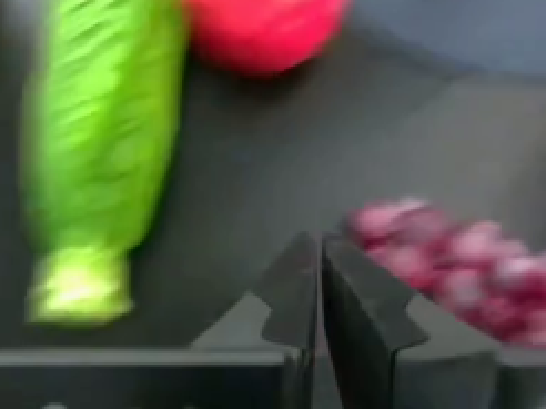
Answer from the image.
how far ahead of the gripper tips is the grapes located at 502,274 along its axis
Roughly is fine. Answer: Estimated 6cm.
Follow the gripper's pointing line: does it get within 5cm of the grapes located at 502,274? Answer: Nope
